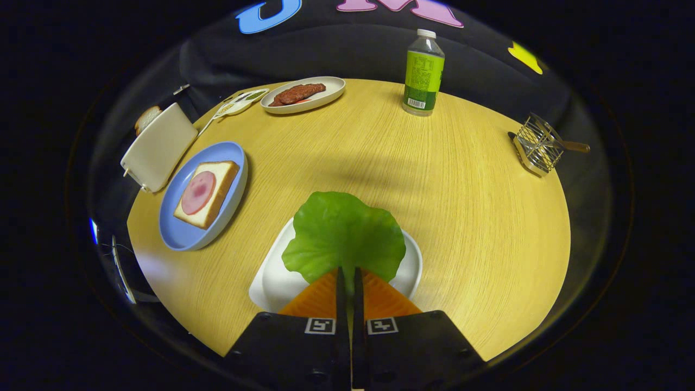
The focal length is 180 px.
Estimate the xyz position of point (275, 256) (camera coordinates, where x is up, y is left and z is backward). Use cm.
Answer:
(-6.2, 7.8, -16.1)

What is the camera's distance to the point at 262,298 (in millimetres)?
134

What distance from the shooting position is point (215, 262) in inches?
6.42

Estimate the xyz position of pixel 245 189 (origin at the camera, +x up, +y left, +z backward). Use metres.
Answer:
(0.021, 0.148, -0.216)

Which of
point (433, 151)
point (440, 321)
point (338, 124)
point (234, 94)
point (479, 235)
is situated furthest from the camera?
point (234, 94)

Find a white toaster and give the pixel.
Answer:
(159, 146)

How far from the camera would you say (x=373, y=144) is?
0.790 feet

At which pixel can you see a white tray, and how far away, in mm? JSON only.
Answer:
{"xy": [271, 285], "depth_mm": 143}

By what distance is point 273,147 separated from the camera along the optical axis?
0.842 feet

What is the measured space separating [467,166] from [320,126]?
0.801 feet

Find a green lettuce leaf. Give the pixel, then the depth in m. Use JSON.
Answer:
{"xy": [345, 234], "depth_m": 0.158}

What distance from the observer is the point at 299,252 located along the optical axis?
0.154m

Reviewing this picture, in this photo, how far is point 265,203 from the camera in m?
0.203

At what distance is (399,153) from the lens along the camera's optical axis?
23.0cm

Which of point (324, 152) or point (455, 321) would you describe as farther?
point (324, 152)

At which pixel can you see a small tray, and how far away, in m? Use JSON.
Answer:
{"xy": [242, 102], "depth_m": 0.359}

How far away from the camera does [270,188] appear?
214mm

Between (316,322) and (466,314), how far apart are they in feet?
0.542

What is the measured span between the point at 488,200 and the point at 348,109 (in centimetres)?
29.7

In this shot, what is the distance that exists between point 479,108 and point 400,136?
1.026 ft

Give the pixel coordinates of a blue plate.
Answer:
(184, 236)

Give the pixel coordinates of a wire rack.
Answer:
(539, 144)

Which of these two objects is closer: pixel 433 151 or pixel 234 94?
pixel 433 151
